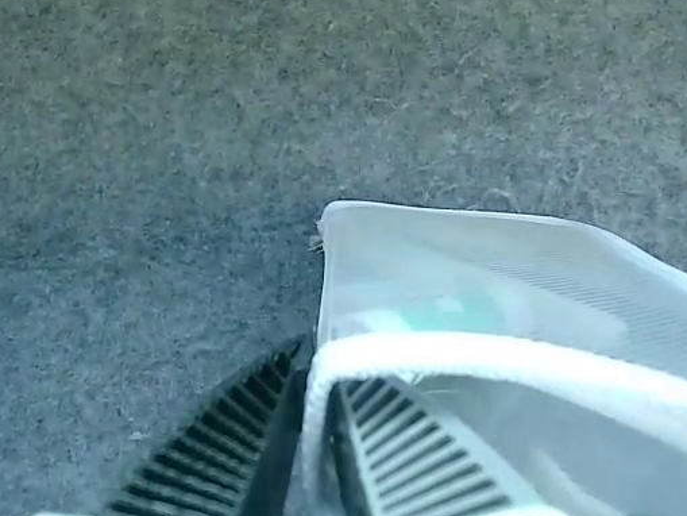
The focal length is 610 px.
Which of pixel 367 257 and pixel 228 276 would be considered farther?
pixel 228 276

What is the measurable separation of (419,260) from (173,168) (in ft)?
0.44

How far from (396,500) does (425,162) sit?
0.22m

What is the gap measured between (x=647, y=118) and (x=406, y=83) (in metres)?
0.11

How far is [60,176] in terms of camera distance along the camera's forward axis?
1.006 ft

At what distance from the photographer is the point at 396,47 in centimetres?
30.4

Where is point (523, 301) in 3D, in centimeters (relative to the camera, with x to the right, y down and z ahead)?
(7.1, 1.7, 24.3)

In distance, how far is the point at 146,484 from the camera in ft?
0.30

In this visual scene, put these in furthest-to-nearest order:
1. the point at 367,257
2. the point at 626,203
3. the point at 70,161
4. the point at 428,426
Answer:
the point at 70,161
the point at 626,203
the point at 367,257
the point at 428,426

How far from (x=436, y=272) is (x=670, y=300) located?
9.1 centimetres

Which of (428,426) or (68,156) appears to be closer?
(428,426)

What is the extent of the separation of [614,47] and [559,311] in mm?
141

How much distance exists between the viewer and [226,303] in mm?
289

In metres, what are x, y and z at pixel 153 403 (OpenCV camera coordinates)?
(-0.089, 0.068, 0.283)

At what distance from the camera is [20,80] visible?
1.042ft

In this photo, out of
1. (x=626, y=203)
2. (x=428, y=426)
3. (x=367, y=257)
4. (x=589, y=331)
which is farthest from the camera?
(x=626, y=203)

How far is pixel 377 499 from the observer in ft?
0.29

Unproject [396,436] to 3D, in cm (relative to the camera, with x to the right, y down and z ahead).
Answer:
(0.9, 3.0, 10.3)

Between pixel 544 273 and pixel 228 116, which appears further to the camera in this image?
pixel 228 116

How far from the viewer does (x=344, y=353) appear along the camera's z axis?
0.12 m

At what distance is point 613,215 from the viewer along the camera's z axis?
0.28m

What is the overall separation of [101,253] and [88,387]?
0.211 feet

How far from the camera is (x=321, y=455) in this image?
121 mm
